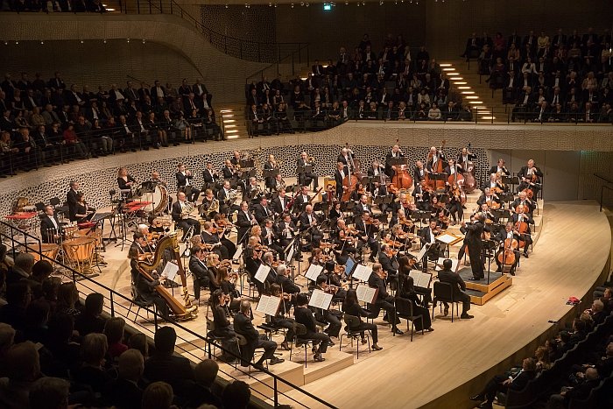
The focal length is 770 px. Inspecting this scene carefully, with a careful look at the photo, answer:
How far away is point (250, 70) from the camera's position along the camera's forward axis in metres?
28.0

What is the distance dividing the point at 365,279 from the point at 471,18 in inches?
693

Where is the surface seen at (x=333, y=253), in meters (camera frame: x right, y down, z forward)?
(0.56, 1.04, 16.34)

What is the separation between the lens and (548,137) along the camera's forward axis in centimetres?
2278

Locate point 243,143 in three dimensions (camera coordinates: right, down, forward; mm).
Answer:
(-1965, -1924, 24297)

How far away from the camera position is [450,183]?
2122 centimetres

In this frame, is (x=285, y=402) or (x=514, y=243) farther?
(x=514, y=243)

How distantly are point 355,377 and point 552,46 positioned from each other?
1625 cm

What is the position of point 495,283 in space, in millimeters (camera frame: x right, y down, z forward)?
(3773, 1576, 15477)

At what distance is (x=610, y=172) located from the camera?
76.7 feet

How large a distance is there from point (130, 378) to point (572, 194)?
20.2 metres

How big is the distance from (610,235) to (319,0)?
12564mm

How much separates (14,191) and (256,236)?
5.79 m

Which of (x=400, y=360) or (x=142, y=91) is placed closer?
(x=400, y=360)

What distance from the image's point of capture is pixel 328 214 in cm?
1800

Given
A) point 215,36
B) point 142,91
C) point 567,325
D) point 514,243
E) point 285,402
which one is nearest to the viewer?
point 285,402

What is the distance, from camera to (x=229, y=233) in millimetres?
17734

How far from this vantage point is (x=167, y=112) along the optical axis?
22.5 m

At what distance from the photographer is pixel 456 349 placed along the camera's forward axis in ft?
42.3

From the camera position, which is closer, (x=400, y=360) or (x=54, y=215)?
(x=400, y=360)

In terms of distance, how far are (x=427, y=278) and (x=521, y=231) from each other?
525 centimetres

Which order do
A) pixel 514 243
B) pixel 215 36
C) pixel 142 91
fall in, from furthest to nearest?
1. pixel 215 36
2. pixel 142 91
3. pixel 514 243

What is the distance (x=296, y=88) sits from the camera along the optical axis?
25.3 meters
